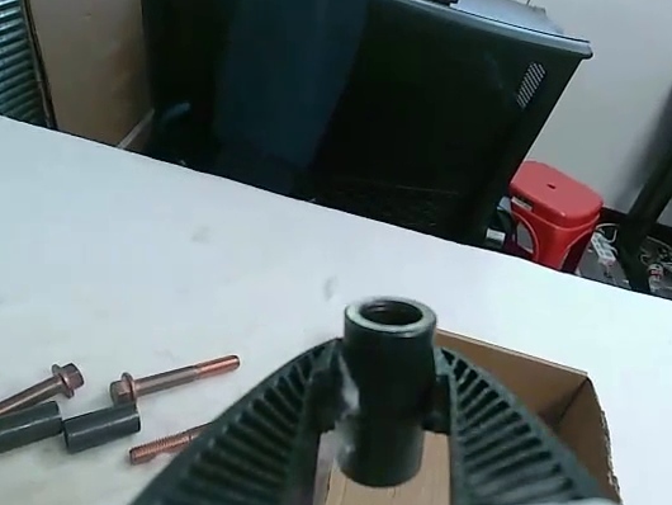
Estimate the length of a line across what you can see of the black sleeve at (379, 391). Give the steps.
True size ≈ 2.0 cm
Endpoints: (341, 389), (437, 395)
Size in the image = √((437 − 341)² + (395 − 389)²) = 96 px
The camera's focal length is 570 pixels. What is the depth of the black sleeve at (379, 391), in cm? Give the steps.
Distance from the camera = focal length × true size / size in the image = 570 × 2.0 / 96 = 11.9 cm
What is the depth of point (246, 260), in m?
0.440
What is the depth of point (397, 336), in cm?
11.4
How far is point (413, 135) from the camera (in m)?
0.655
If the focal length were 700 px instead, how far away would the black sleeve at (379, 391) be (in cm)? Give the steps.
Distance from the camera = focal length × true size / size in the image = 700 × 2.0 / 96 = 14.6 cm
